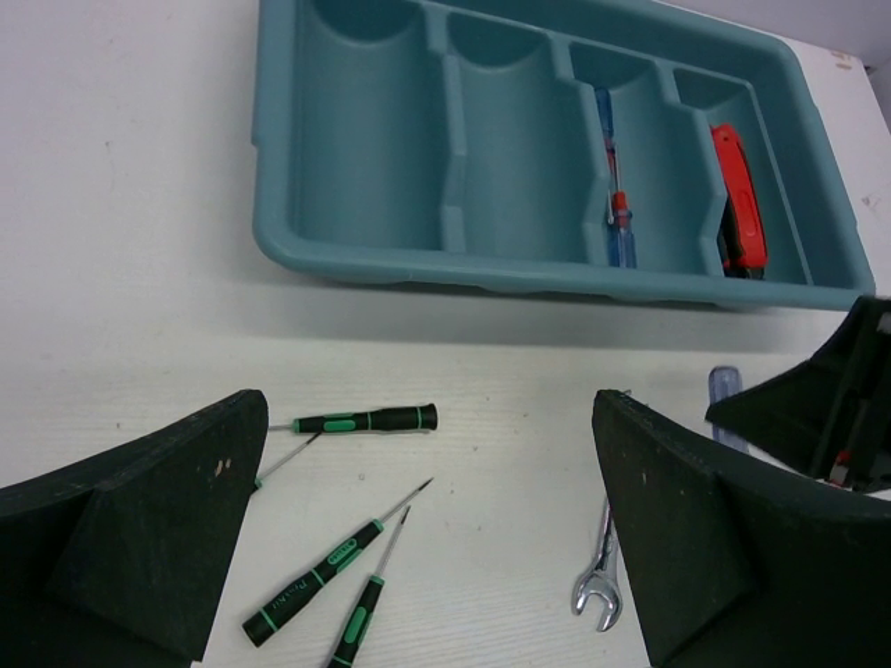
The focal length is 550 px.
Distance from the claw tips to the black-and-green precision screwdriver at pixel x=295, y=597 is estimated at 23.5 cm.
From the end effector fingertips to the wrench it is 31.6 cm.
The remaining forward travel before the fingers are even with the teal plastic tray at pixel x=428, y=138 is 31.0 cm.
